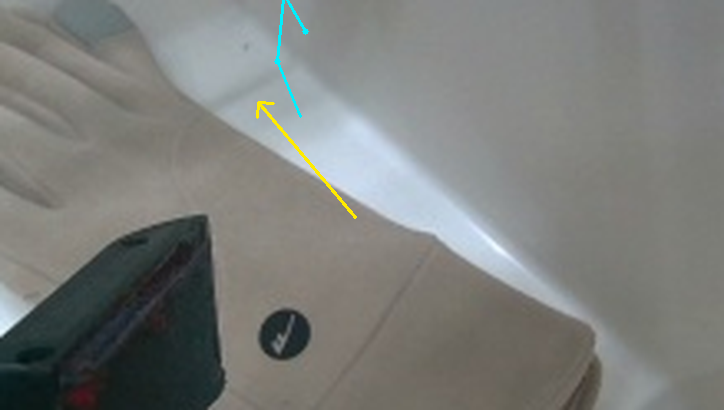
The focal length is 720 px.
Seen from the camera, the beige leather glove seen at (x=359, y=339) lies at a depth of 20.0 cm.
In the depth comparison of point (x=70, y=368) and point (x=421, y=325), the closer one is point (x=70, y=368).
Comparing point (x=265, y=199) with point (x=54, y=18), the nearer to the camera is point (x=265, y=199).
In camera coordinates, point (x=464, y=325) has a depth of 20.0 cm.
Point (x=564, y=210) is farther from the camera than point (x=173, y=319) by 12.7 cm.
